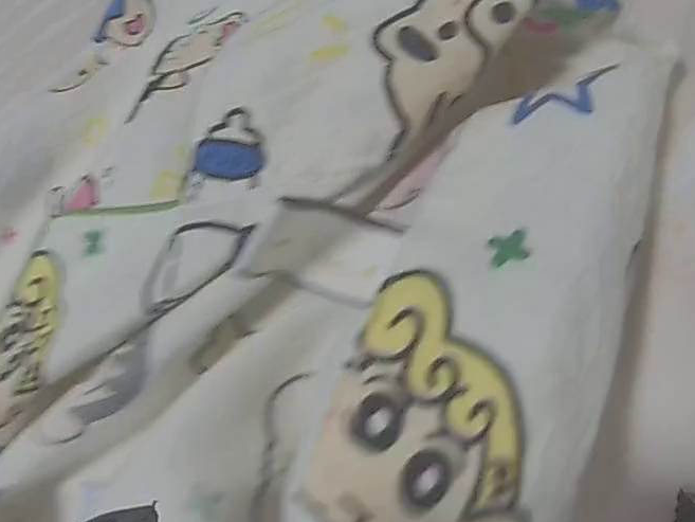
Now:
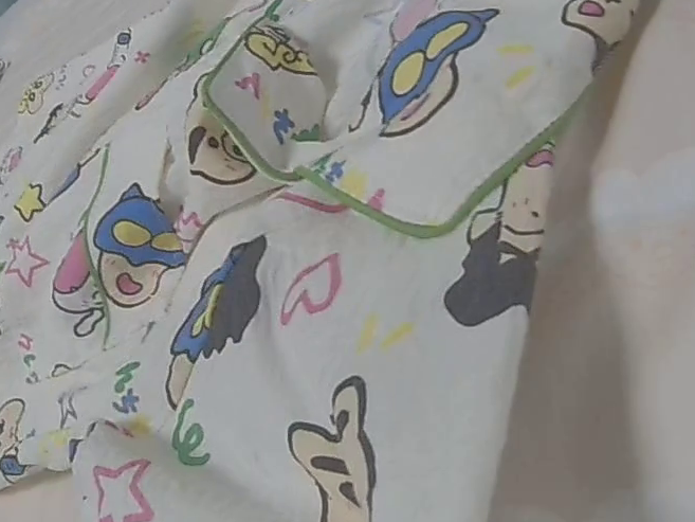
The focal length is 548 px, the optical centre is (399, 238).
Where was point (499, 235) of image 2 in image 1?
moved
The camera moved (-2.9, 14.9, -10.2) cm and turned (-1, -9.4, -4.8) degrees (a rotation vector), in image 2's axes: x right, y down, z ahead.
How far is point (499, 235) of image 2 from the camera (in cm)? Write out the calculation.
Match in image 1: it moved, so can't triangulate
Depth ~ 10.9 cm
